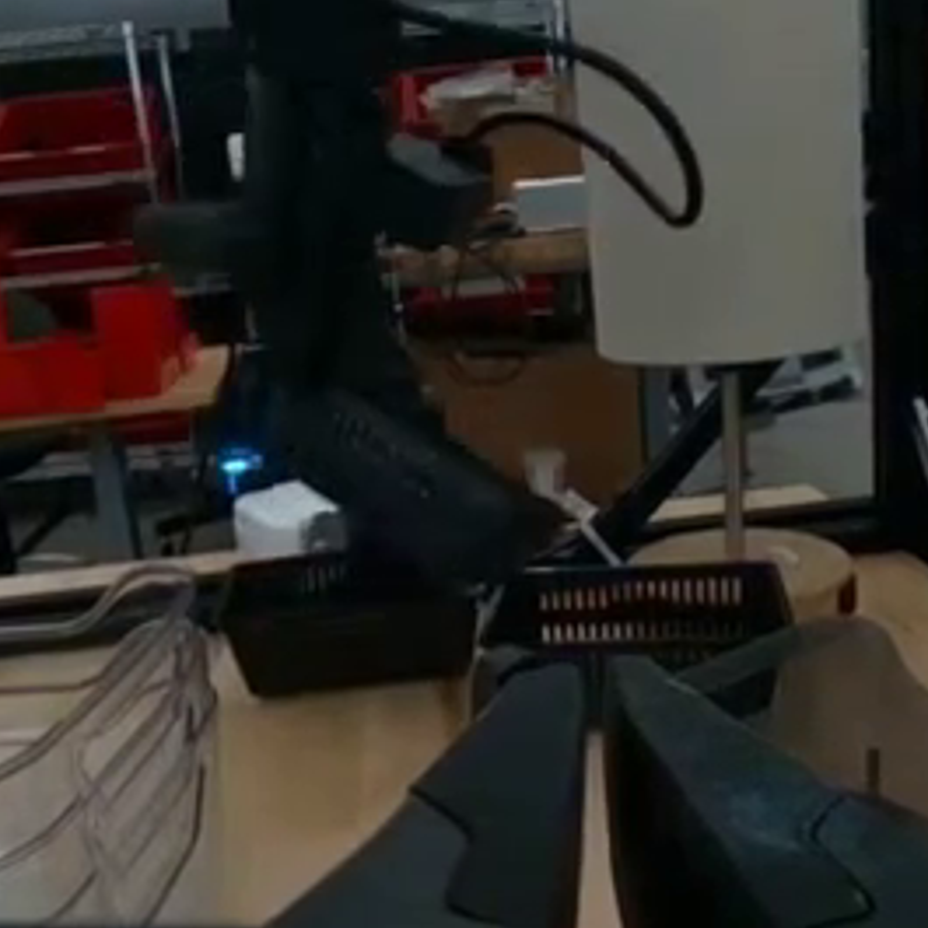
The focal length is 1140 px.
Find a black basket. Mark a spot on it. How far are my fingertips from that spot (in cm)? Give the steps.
Where the fingertips would meet: at (611, 721), depth ≈ 11.0 cm
Black basket: at (337, 621), depth ≈ 66.1 cm
Forward = object depth - fingertip depth = 66.1 - 11.0 = 55.1 cm
Right of the fingertips ≈ -10.8 cm
Down from the fingertips ≈ 3.8 cm
Distance = sqrt(forward^2 + right^2 + down^2) = sqrt(55.1^2 + (-10.8)^2 + 3.8^2) = 56.3 cm
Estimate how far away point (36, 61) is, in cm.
438.5
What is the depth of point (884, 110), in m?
0.714
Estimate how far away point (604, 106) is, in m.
0.632
